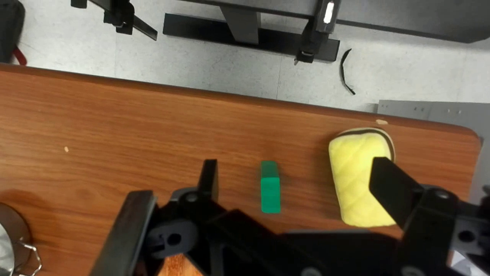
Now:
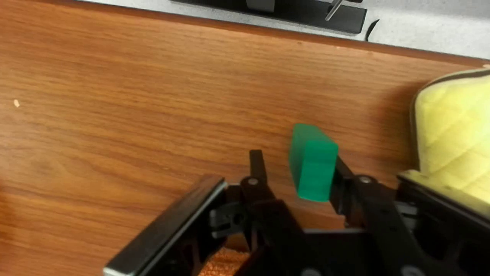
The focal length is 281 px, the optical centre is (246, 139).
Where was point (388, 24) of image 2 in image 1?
[360, 52]
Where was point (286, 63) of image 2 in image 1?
[251, 120]
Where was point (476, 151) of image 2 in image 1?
[359, 179]
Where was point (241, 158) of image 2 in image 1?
[223, 184]
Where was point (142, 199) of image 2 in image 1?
hidden
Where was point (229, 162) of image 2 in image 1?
hidden
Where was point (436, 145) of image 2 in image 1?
[340, 175]
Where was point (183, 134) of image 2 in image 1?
[183, 168]
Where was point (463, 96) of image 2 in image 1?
[349, 146]
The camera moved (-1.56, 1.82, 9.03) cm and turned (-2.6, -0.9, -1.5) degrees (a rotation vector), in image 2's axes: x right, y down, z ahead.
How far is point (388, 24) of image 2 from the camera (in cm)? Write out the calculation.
Same point in image 1: (360, 52)
Lens distortion: small
Without the rotation = (360, 52) rotated by (2.6, 0.9, 1.5) degrees = (369, 40)
Disparity in x = 369 - 388 = -19 px
Pixels from centre = 369 - 246 = 123 px
Depth = (focal length * move right - pixels from centre * move ahead) / disparity = (281 * (-1.56) - 123 * 9.03) / (-19) = (-438.36 - 1110.69) / (-19) = -1549.05 / (-19) = 81.5 cm
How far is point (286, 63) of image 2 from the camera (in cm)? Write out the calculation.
Same point in image 1: (251, 120)
Lens distortion: small
Without the rotation = (251, 120) rotated by (2.6, 0.9, 1.5) degrees = (256, 107)
Disparity in y = 107 - 63 = 44 px
Pixels from centre = 107 - 139 = -32 px
Depth = (focal length * move down - pixels from centre * move ahead) / disparity = (281 * 1.82 - (-32) * 9.03) / 44 = (511.42 - (-288.96)) / 44 = 800.38 / 44 = 18.2 cm
